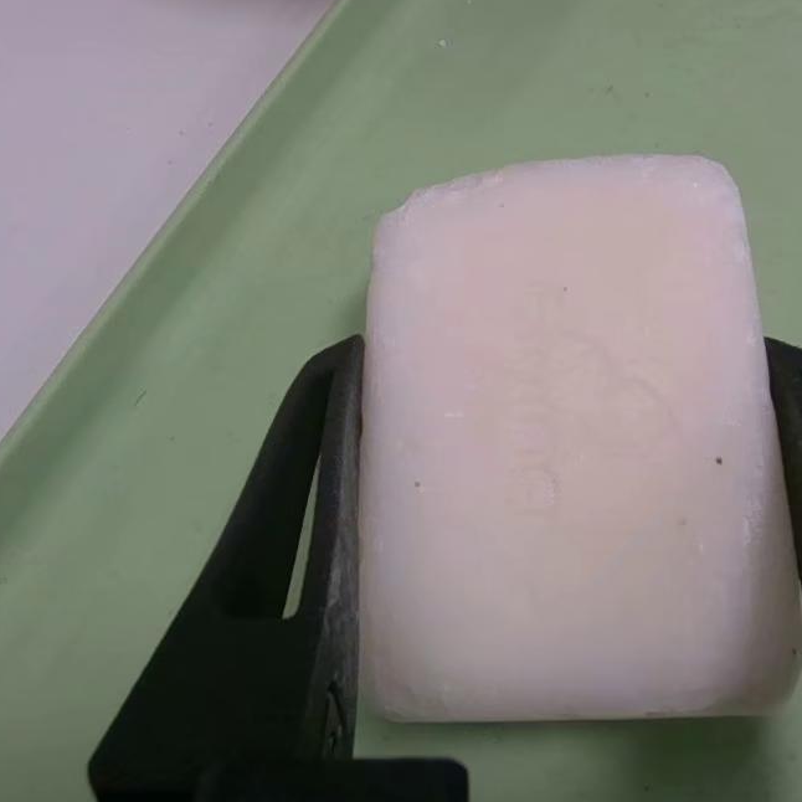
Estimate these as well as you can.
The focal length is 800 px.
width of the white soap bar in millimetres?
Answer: ~55mm
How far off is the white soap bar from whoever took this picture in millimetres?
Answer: ~100mm
